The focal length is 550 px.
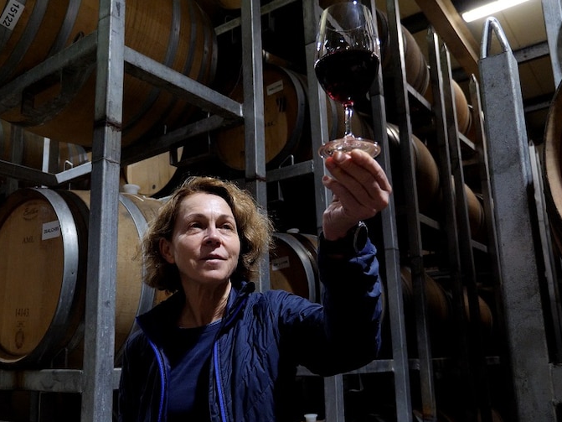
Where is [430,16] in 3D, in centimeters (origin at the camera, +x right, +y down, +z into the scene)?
(167, -218, 632)

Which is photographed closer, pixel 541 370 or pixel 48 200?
pixel 541 370

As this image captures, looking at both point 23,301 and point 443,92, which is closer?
point 23,301

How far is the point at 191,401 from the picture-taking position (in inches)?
57.9

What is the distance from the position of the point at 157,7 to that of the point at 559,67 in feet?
5.74

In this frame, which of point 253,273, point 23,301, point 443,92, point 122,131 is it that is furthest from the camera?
point 443,92

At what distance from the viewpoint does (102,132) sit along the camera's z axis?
6.41 feet

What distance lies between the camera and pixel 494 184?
1.71 metres

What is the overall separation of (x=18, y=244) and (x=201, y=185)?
101 centimetres

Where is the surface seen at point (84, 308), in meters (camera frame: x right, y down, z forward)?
(-0.80, 0.40, 2.21)

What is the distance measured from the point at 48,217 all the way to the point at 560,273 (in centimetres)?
647

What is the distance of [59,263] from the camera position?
7.09 ft

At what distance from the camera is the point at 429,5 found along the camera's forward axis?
6.10 m

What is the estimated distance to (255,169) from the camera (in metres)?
2.70

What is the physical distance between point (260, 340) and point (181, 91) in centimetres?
133

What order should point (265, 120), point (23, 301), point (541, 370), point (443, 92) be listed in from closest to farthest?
point (541, 370), point (23, 301), point (265, 120), point (443, 92)

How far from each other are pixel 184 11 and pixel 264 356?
2.04 meters

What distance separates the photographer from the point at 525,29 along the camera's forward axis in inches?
313

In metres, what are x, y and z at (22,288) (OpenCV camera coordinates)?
(-1.10, 0.33, 2.30)

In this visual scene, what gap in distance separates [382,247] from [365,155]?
3.52 m

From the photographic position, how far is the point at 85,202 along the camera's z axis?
2346 mm

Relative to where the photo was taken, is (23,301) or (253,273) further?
(23,301)

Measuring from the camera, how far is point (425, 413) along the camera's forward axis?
13.1 ft
